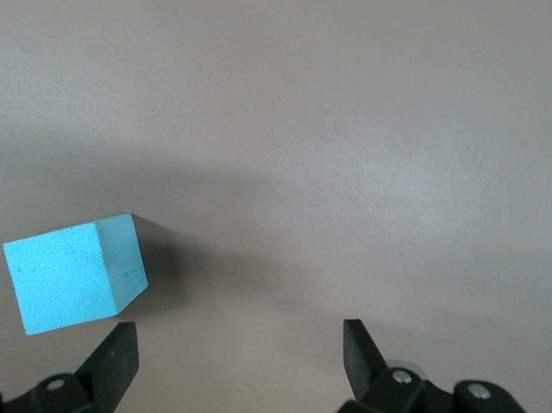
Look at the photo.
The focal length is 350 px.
(1) Could you estimate how far the blue block seen at column 76, row 273 is from the fingertips of the gripper? Answer in centimeters. Round it.
Solution: 12 cm
